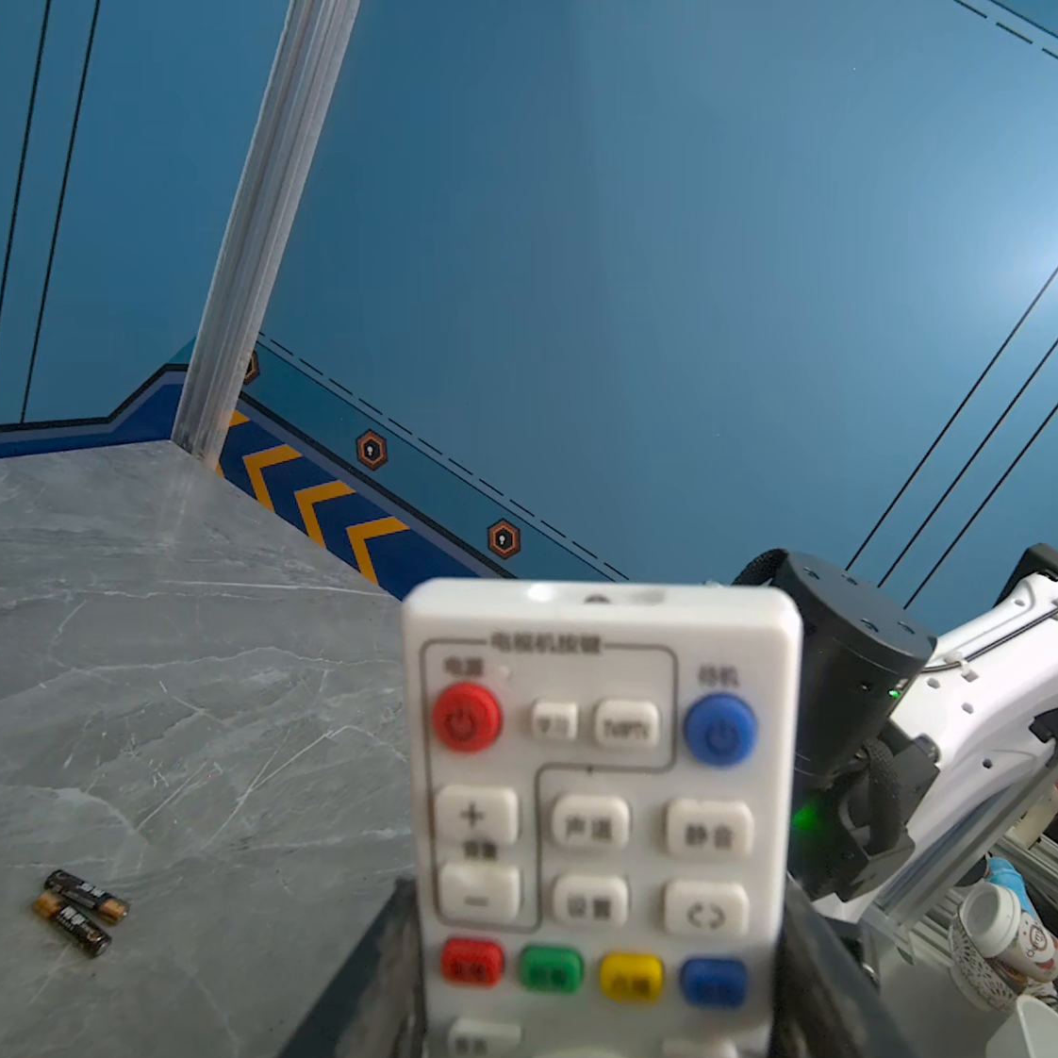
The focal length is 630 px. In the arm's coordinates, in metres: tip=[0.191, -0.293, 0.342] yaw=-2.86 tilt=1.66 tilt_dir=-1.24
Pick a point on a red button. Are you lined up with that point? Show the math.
Red button: pixel (467, 713)
Where the gripper would land, going straight down: below the image
Offset right in the image ≈ -0.032 m
Offset up in the image ≈ -0.005 m, ignoring height (the point only appears above the landing spot because of the viewpoint)
Image right, in the arm's axes = (cos(yaw), sin(yaw)) = (cos(-2.86), sin(-2.86)) = (-0.961, -0.278)
Image up, in the arm's axes = (-sin(yaw), cos(yaw)) = (0.278, -0.961)
Move = offset right × image right + offset up × image up = -0.032 × (-0.961, -0.278) + (-0.005) × (0.278, -0.961) = (0.029, 0.014) m
New position = tip + move = (0.191, -0.293) + (0.029, 0.014) = (0.220, -0.279) m
Distance to move = √(0.029² + 0.014²) = 0.032 m
Lined up (within 0.02 m)? 0.032 ≥ 0.02, so no
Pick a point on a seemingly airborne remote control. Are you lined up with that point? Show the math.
Seemingly airborne remote control: pixel (599, 704)
Where the gripper would land, going straight down: below the image
Offset right in the image ≈ -0.018 m
Offset up in the image ≈ -0.005 m, ignoring height (the point only appears above the landing spot because of the viewpoint)
Image right, in the arm's axes = (cos(yaw), sin(yaw)) = (cos(-2.86), sin(-2.86)) = (-0.961, -0.278)
Image up, in the arm's axes = (-sin(yaw), cos(yaw)) = (0.278, -0.961)
Move = offset right × image right + offset up × image up = -0.018 × (-0.961, -0.278) + (-0.005) × (0.278, -0.961) = (0.016, 0.010) m
New position = tip + move = (0.191, -0.293) + (0.016, 0.010) = (0.207, -0.283) m
Distance to move = √(0.016² + 0.010²) = 0.019 m
Lined up (within 0.02 m)? 0.019 < 0.02, so yes
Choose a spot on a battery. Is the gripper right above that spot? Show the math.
Battery: pixel (90, 898)
Where the gripper would land, going straight down: below the image
Offset right in the image ≈ -0.141 m
Offset up in the image ≈ 0.195 m
Image right, in the arm's axes = (cos(yaw), sin(yaw)) = (cos(-2.86), sin(-2.86)) = (-0.961, -0.278)
Image up, in the arm's axes = (-sin(yaw), cos(yaw)) = (0.278, -0.961)
Move = offset right × image right + offset up × image up = -0.141 × (-0.961, -0.278) + 0.195 × (0.278, -0.961) = (0.190, -0.148) m
New position = tip + move = (0.191, -0.293) + (0.190, -0.148) = (0.381, -0.441) m
Distance to move = √(0.190² + (-0.148)²) = 0.241 m
Lined up (within 0.02 m)? 0.241 ≥ 0.02, so no
